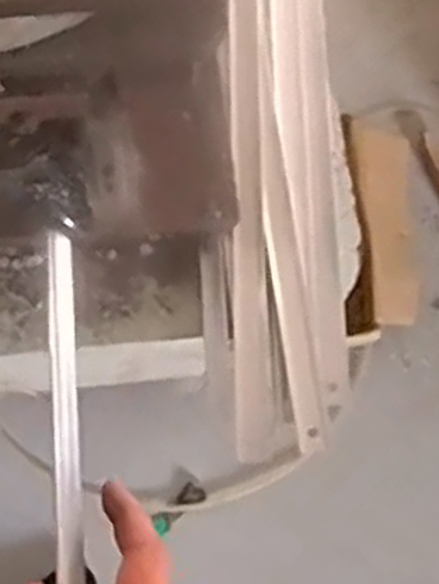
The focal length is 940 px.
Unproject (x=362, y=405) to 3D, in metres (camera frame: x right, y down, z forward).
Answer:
(0.214, 0.168, 1.535)

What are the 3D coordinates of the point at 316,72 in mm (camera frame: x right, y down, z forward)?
(63, -142, 608)

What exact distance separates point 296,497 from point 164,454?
270 millimetres

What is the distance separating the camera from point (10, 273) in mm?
580

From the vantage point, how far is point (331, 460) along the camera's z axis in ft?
5.085

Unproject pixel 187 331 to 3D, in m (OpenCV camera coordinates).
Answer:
(-0.020, 0.023, 0.585)

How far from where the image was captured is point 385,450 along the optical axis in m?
1.536

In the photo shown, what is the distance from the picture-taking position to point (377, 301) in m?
1.381

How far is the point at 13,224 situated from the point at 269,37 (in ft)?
0.677

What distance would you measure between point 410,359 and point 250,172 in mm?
984

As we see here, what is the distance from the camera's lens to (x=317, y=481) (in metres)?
1.560

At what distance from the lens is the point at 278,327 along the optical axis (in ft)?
1.886

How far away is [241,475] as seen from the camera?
1453 millimetres

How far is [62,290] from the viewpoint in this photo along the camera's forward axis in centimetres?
48.3

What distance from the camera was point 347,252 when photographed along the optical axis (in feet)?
1.972

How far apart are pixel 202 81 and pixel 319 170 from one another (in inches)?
3.99

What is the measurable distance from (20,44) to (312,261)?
0.870 ft
